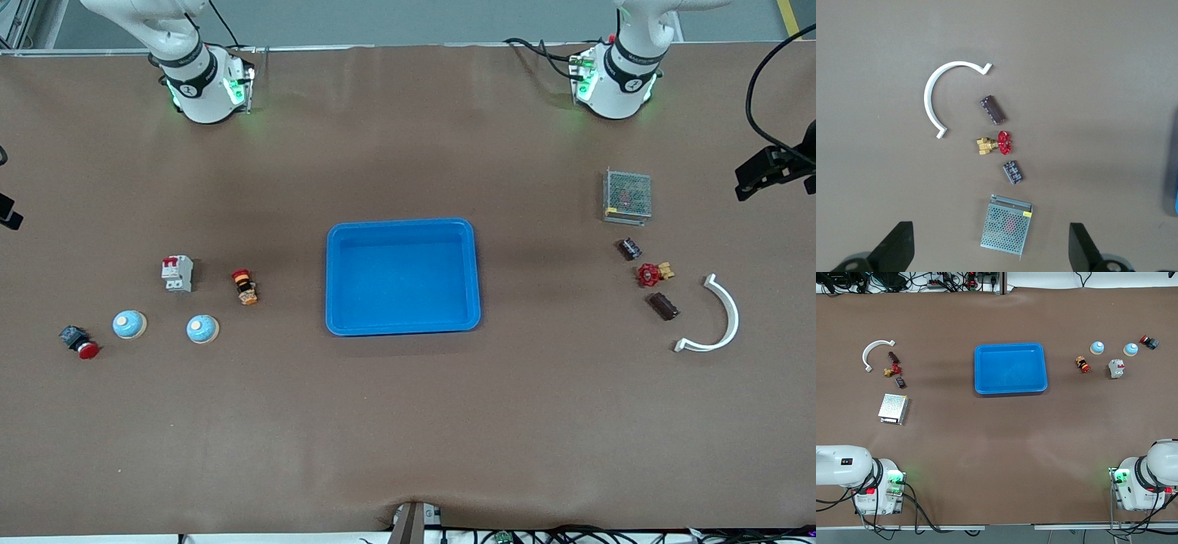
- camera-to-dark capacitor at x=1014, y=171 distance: 58.3 cm
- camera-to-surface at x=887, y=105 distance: 61.6 cm
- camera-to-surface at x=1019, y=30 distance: 55.8 cm
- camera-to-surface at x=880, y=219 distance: 66.6 cm
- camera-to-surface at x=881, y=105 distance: 61.8 cm
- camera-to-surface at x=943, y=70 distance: 57.5 cm
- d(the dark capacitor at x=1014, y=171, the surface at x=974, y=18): 34.2 cm
